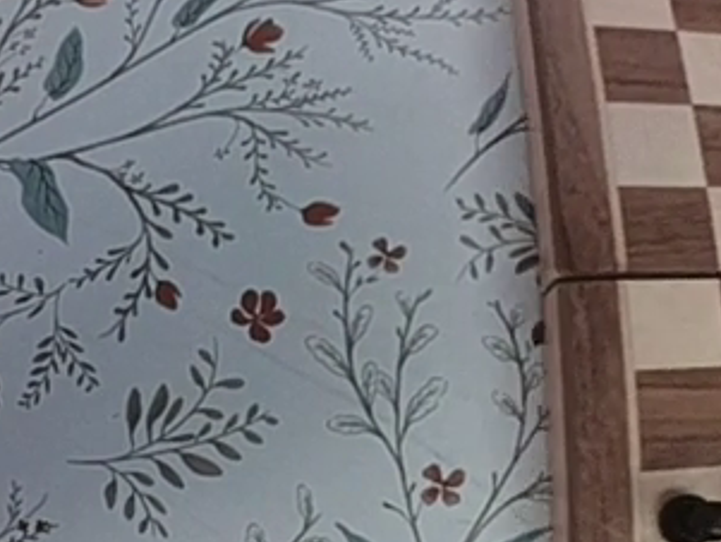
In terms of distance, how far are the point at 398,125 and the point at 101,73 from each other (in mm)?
113

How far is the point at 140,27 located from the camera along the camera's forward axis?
295 mm

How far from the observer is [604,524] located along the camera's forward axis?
216mm

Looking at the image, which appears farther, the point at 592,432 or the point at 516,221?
the point at 516,221

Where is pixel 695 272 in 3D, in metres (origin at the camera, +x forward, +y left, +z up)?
(0.236, -0.103, 0.000)

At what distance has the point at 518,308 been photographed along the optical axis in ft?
0.853

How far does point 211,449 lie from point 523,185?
134mm

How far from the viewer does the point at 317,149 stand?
27.8 centimetres

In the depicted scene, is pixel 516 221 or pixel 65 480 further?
pixel 516 221

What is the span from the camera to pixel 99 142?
28.1cm

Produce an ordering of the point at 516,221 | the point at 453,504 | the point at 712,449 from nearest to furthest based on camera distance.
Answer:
the point at 712,449
the point at 453,504
the point at 516,221

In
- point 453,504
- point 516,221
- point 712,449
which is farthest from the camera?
point 516,221

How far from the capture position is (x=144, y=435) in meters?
0.250

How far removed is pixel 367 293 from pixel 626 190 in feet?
0.290

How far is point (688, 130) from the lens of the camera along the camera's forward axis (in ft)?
0.822

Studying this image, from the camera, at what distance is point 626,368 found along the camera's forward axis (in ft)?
0.749

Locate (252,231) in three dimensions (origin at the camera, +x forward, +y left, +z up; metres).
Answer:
(0.269, 0.036, 0.013)

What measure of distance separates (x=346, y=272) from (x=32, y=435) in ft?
0.384

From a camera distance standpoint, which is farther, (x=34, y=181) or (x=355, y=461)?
(x=34, y=181)

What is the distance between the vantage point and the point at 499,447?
0.247 metres

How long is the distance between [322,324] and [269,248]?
3.1 centimetres

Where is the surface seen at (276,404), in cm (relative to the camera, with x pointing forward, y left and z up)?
(25.2, 2.6, -4.1)
